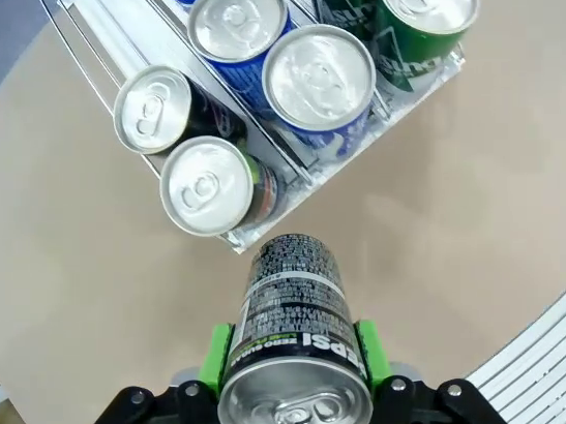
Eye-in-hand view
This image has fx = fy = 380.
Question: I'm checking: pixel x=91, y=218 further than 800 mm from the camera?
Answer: No.

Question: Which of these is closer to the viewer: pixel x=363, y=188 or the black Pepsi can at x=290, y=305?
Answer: black Pepsi can at x=290, y=305

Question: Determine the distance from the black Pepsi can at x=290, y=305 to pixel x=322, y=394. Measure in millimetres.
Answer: 34

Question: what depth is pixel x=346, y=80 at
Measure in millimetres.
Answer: 163

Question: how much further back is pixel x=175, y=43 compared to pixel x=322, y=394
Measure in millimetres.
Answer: 222

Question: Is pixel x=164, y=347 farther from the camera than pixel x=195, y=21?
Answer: Yes.

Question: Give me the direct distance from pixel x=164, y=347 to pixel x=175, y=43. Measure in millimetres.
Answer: 297

